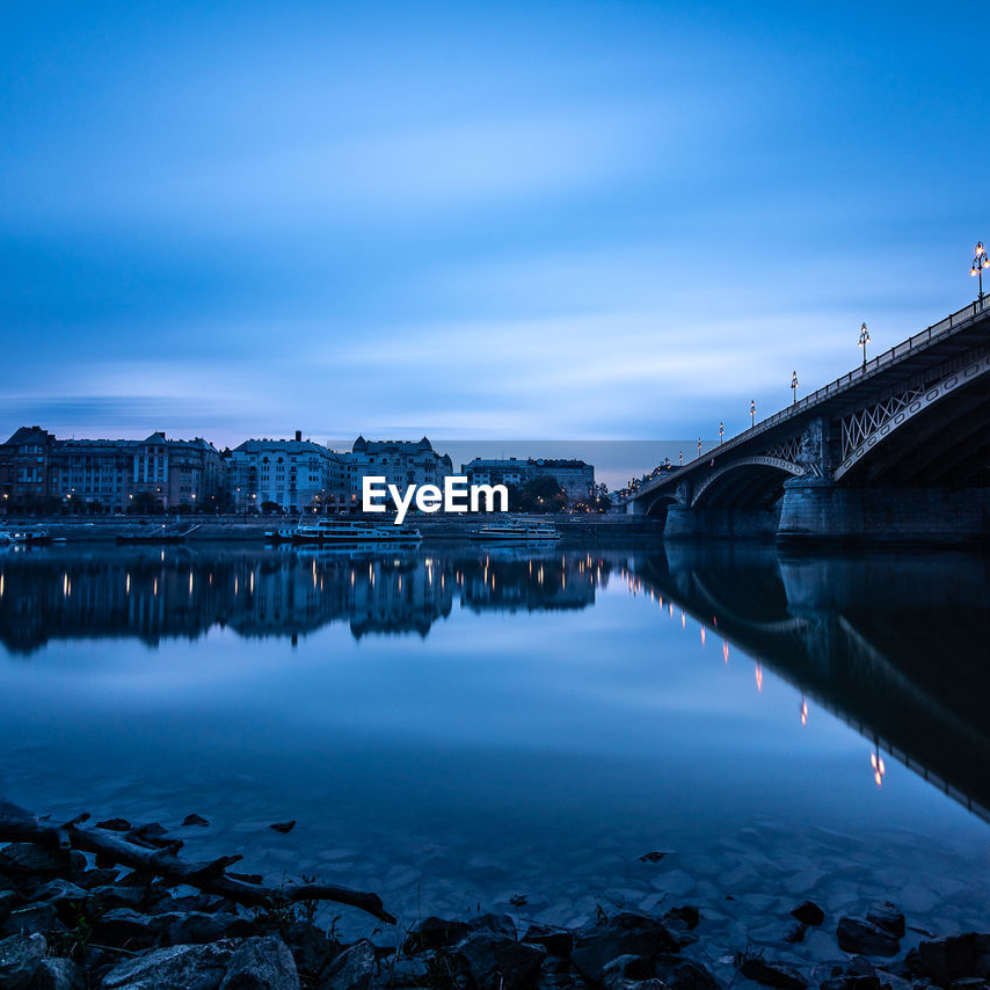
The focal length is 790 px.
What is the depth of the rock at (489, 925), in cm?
526.6
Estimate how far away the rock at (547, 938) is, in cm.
504.7
